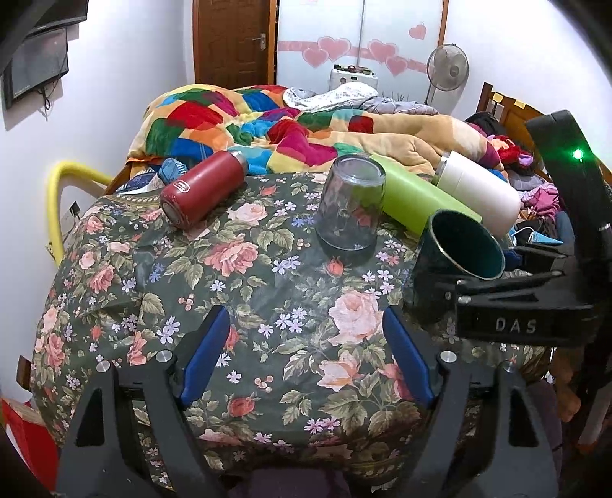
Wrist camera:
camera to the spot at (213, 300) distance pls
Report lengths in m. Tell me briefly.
Looks like 0.207m.

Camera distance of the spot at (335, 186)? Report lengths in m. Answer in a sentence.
The depth is 0.212m.

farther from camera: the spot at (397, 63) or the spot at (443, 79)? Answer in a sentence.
It's the spot at (397, 63).

